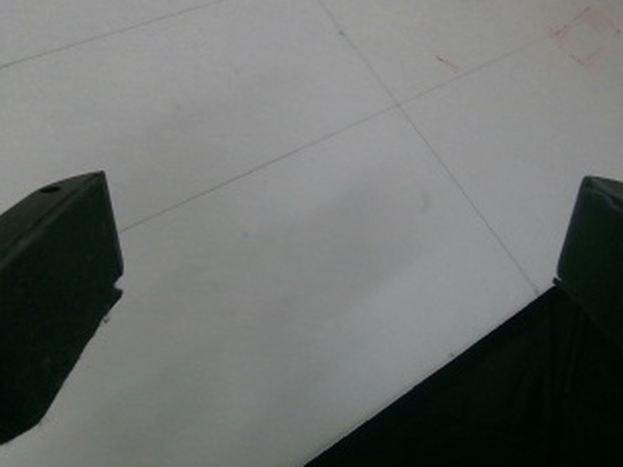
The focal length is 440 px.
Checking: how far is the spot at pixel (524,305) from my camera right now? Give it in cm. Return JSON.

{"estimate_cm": 18.6}

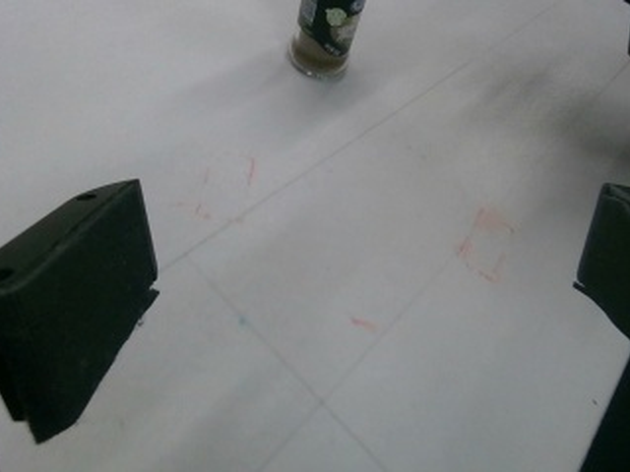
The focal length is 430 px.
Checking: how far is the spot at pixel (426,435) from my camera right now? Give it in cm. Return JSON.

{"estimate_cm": 18.6}

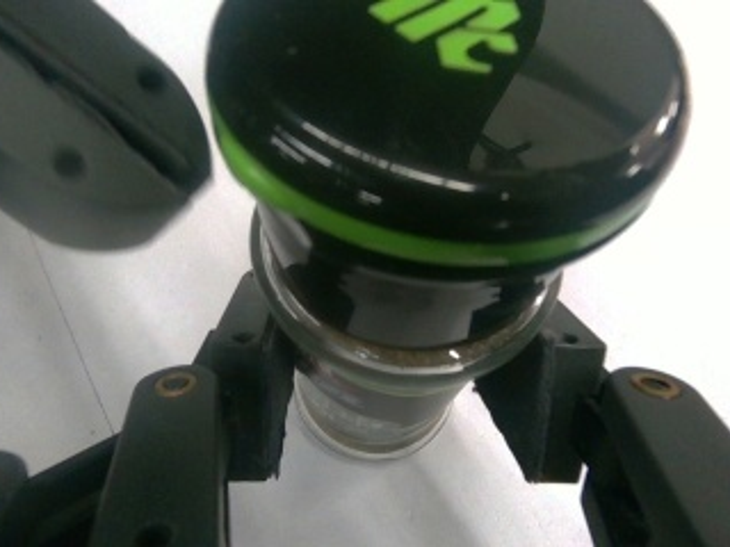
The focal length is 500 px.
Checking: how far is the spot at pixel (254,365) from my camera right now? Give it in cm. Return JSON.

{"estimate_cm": 6.3}

